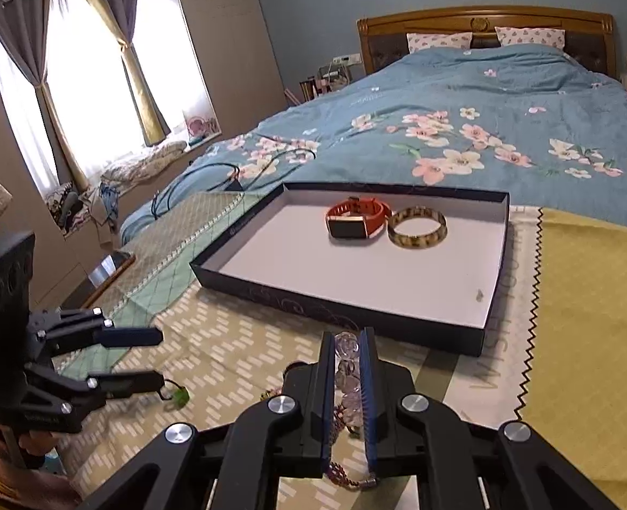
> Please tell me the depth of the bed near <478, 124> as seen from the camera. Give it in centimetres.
76.2
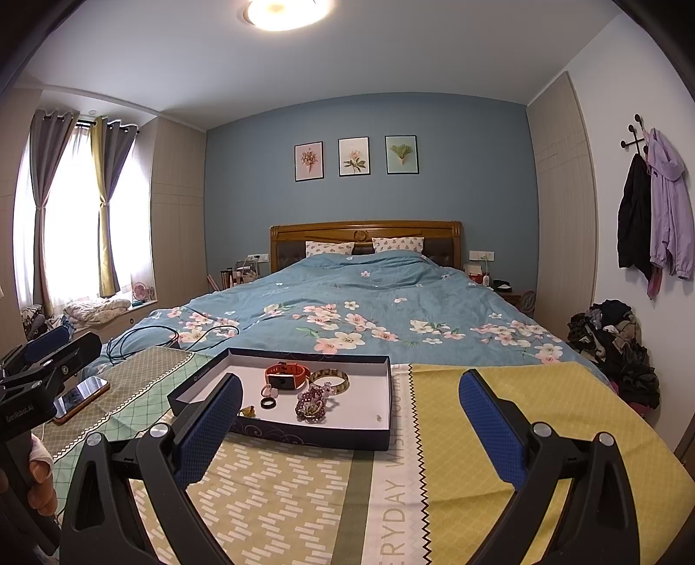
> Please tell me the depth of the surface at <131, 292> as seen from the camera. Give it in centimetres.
206.2
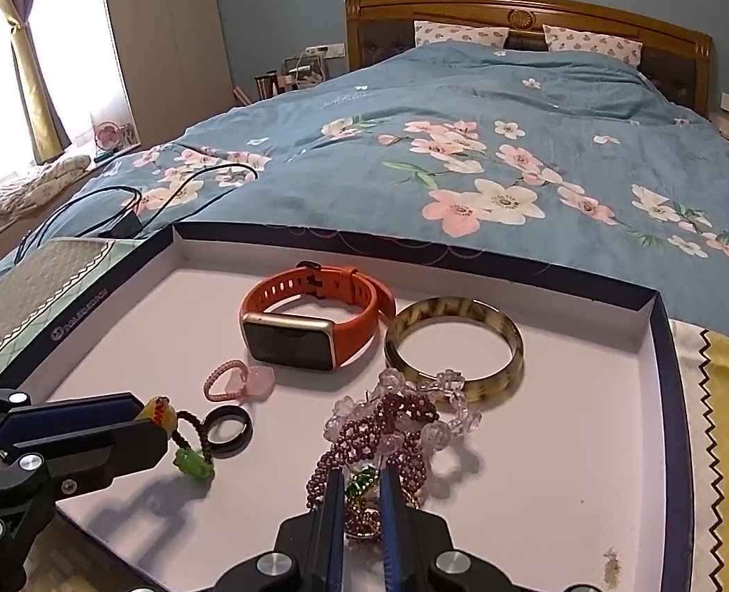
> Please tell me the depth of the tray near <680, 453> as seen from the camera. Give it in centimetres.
10.9
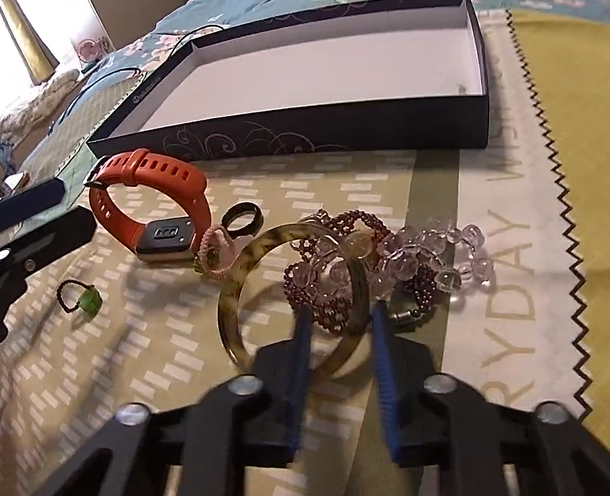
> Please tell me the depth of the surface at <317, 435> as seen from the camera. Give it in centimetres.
11.5
